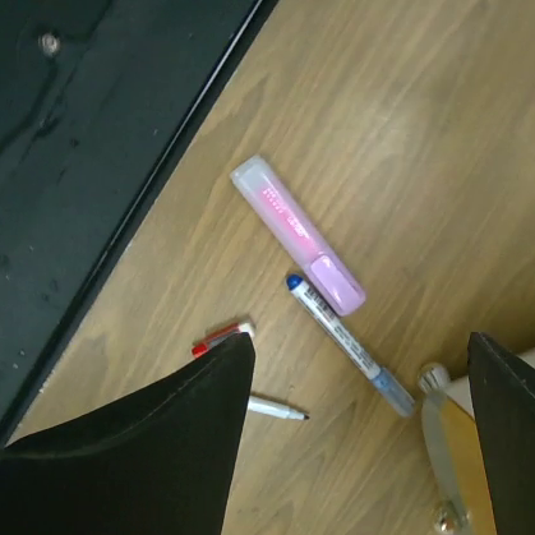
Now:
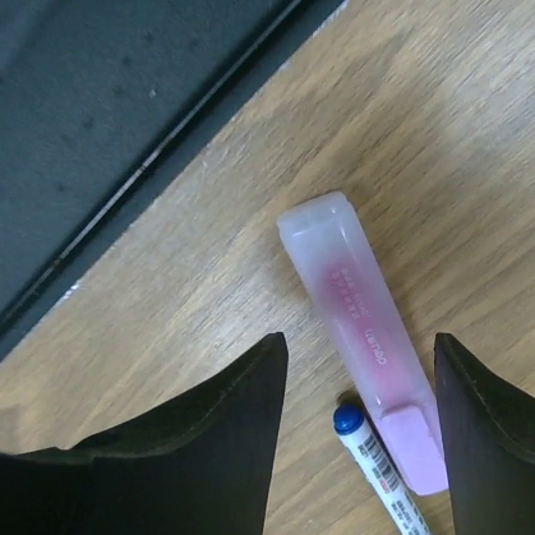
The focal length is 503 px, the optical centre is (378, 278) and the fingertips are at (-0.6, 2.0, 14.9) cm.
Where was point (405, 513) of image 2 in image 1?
[344, 334]
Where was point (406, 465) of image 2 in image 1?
[333, 293]
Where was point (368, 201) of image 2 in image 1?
[271, 158]
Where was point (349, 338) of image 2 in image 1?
[280, 225]
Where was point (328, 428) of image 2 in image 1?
[286, 294]
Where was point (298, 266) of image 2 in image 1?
[246, 191]
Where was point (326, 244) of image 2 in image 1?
[256, 176]
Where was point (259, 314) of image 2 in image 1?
[233, 232]
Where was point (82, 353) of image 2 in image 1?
[138, 285]
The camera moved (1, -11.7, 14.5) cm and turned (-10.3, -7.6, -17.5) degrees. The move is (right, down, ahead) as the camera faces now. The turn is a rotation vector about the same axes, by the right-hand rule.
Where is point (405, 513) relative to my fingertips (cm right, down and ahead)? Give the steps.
Same point in image 1: (344, 334)
Lens distortion: small
With the camera's turn undone = (344, 334) rotated by (10.3, 7.6, 17.5) degrees = (408, 242)
Disparity in y = 242 - 513 = -271 px
Pixels from centre = 242 - 278 = -36 px
Depth = (focal length × move down - pixels from centre × move ahead) / disparity = (503 × (-11.7) - (-36) × 14.5) / (-271) = (-5885.1 - (-522)) / (-271) = -5363.1 / (-271) = 19.8 cm
Right of the camera = (x - centre x) × depth / focal length = (405 - 378) × 19.8 / 503 = 1.1 cm
Down from the camera = (y - centre y) × depth / focal length = (513 - 278) × 19.8 / 503 = 9.3 cm
Offset = (right, down, depth) - fingertips = (1.1, 9.3, 19.8) - (-0.6, 2.0, 14.9) = (1.7, 7.3, 4.9) cm
Is that point where the fingertips would close? no
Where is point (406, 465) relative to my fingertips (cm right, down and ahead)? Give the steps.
Same point in image 1: (333, 293)
Lens distortion: small
With the camera's turn undone = (333, 293) rotated by (10.3, 7.6, 17.5) degrees = (410, 199)
Disparity in y = 199 - 465 = -266 px
Pixels from centre = 199 - 278 = -79 px
Depth = (focal length × move down - pixels from centre × move ahead) / disparity = (503 × (-11.7) - (-79) × 14.5) / (-266) = (-5885.1 - (-1145.5)) / (-266) = -4739.6 / (-266) = 17.8 cm
Right of the camera = (x - centre x) × depth / focal length = (406 - 378) × 17.8 / 503 = 1.0 cm
Down from the camera = (y - centre y) × depth / focal length = (465 - 278) × 17.8 / 503 = 6.6 cm
Offset = (right, down, depth) - fingertips = (1.0, 6.6, 17.8) - (-0.6, 2.0, 14.9) = (1.6, 4.6, 2.9) cm
Is that point where the fingertips would close? no
